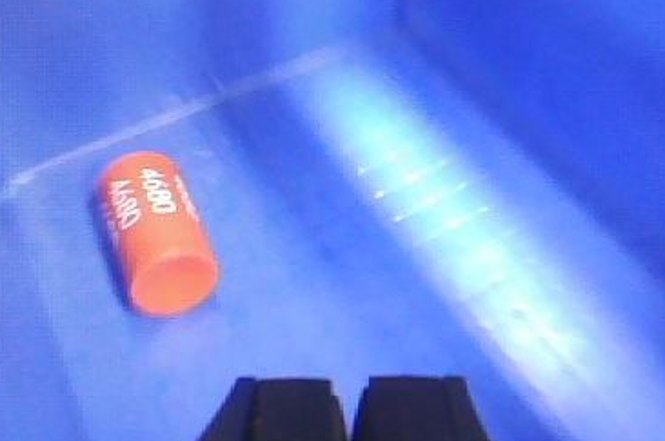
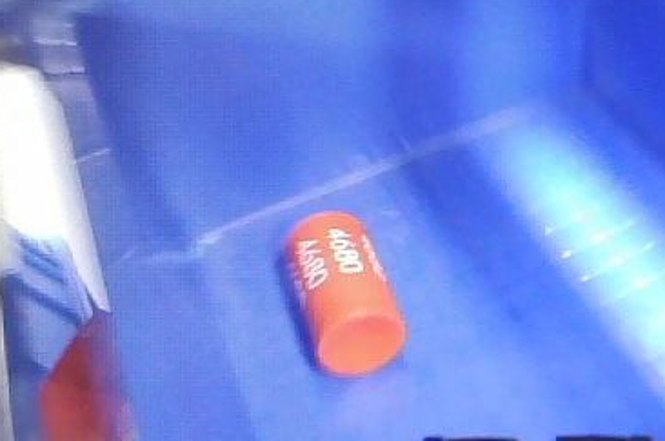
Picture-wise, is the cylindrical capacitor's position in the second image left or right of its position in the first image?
right
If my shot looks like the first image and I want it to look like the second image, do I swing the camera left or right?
left
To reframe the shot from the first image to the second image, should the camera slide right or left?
left
